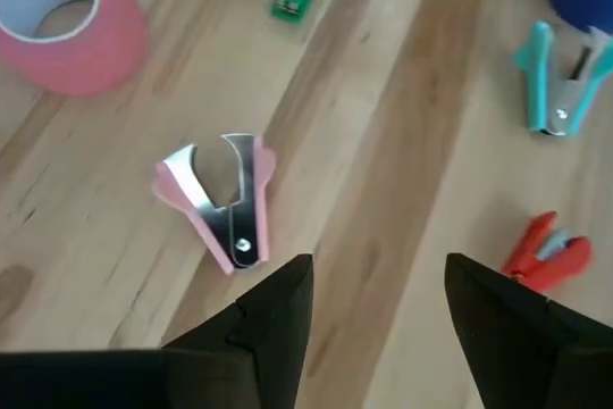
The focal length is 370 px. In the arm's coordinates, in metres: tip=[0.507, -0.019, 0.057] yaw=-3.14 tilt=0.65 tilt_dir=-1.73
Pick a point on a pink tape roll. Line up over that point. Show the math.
Pink tape roll: pixel (63, 41)
Where the gripper would land: (355, 281)
Gap right in the picture ≈ -0.124 m
Gap up in the picture ≈ 0.090 m
Picture right, in the arm's axes = (cos(yaw), sin(yaw)) = (cos(-3.14), sin(-3.14)) = (-1.000, -0.002)
Picture up, in the arm's axes = (-sin(yaw), cos(yaw)) = (0.002, -1.000)
Move = gap right × picture right + gap up × picture up = -0.124 × (-1.000, -0.002) + 0.090 × (0.002, -1.000) = (0.124, -0.090) m
Goal = tip + move = (0.507, -0.019) + (0.124, -0.090) = (0.631, -0.109) m
Length of the move = √(0.124² + (-0.090)²) = 0.153 m
Lined up to begin with (within 0.02 m)? 0.153 ≥ 0.02, so no
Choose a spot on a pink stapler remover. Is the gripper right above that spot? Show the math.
Pink stapler remover: pixel (244, 225)
Where the gripper would land: (355, 281)
Gap right in the picture ≈ -0.049 m
Gap up in the picture ≈ 0.021 m
Picture right, in the arm's axes = (cos(yaw), sin(yaw)) = (cos(-3.14), sin(-3.14)) = (-1.000, -0.002)
Picture up, in the arm's axes = (-sin(yaw), cos(yaw)) = (0.002, -1.000)
Move = gap right × picture right + gap up × picture up = -0.049 × (-1.000, -0.002) + 0.021 × (0.002, -1.000) = (0.049, -0.021) m
Goal = tip + move = (0.507, -0.019) + (0.049, -0.021) = (0.556, -0.040) m
Length of the move = √(0.049² + (-0.021)²) = 0.053 m
Lined up (within 0.02 m)? 0.053 ≥ 0.02, so no
